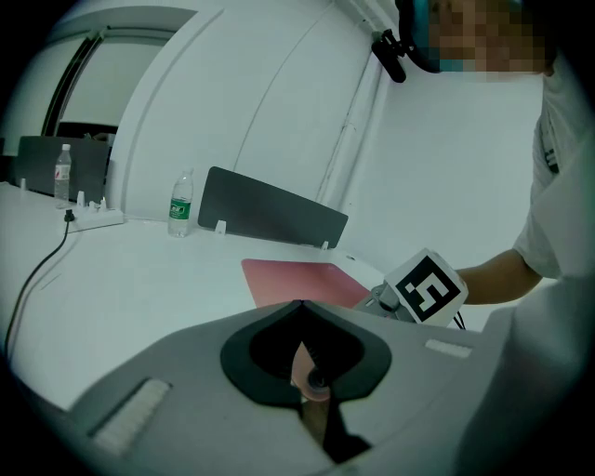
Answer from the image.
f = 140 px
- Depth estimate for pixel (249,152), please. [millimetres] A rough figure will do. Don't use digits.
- Five hundred eighty-four millimetres
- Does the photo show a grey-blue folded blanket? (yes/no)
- No
